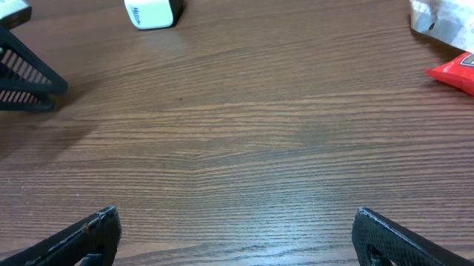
> From the wrist camera view, how far is the snack bag at pixel (453, 73) from the fingertips, in inches?
~10.6 in.
